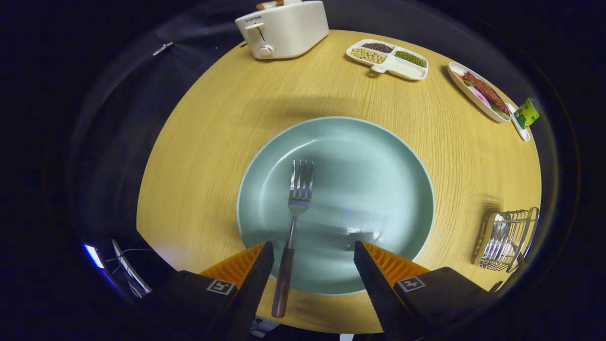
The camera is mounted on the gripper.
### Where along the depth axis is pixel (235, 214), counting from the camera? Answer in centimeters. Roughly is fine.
19 centimeters

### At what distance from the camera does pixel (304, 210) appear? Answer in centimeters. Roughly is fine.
17 centimeters

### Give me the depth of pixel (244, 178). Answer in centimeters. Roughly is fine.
17 centimeters

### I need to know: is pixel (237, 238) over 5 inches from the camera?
yes

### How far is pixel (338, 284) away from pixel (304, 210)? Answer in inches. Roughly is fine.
4 inches

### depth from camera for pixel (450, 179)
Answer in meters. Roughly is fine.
0.15 meters

